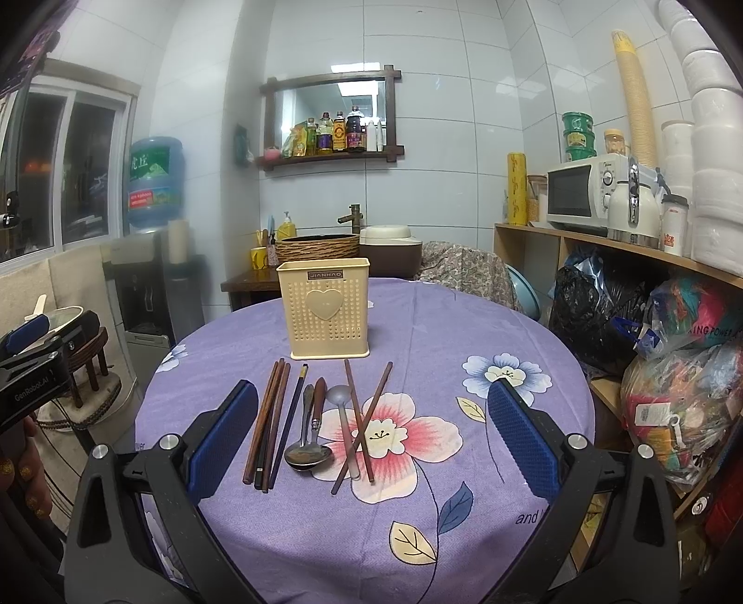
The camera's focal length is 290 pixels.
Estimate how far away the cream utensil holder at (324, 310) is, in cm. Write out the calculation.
True size ~ 13.0 cm
Opposite edges: (285, 311), (367, 307)
Apparent size = sqrt((367 - 285)**2 + (311 - 307)**2) = 82 px
Distance from the camera = focal length * true size / apparent size = 290 * 13.0 / 82 = 46.0 cm
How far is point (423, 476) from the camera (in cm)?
23.1
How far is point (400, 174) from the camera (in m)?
1.369
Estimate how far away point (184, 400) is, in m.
0.327
